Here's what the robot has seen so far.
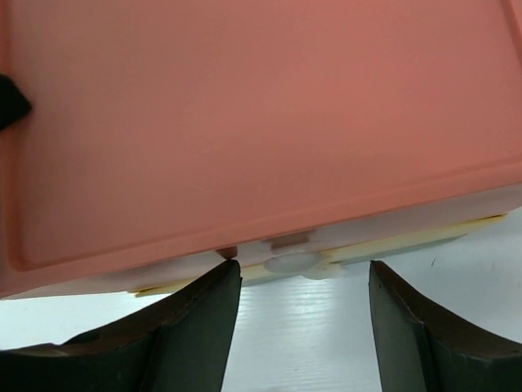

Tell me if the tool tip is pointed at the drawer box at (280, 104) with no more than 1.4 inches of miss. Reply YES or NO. NO
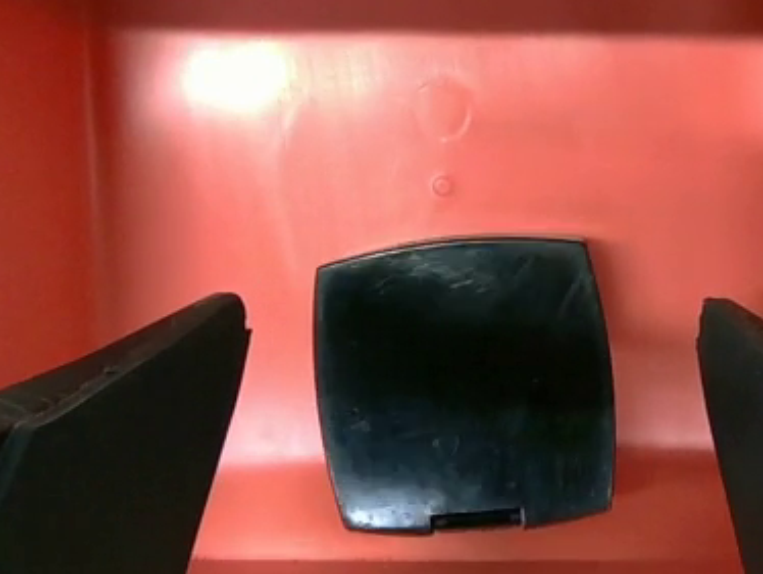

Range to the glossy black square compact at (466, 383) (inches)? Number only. 7.0
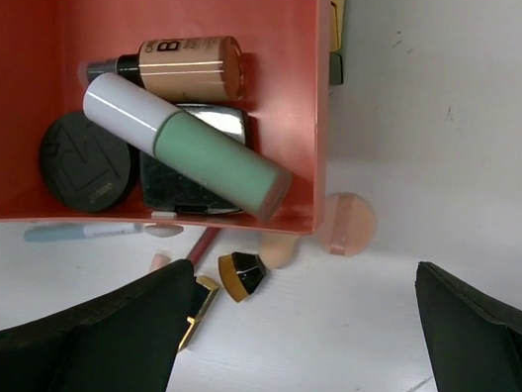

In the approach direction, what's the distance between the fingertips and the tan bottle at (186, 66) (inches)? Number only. 4.7
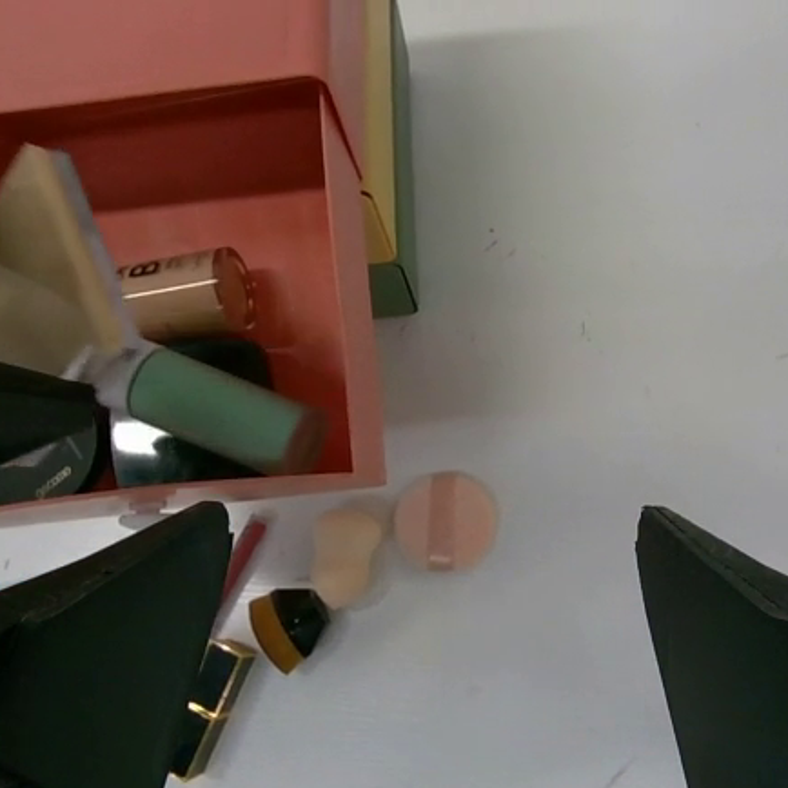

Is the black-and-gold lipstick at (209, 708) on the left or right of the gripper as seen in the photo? left
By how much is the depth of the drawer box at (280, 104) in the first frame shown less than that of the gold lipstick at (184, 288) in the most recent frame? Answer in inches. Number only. 6.8
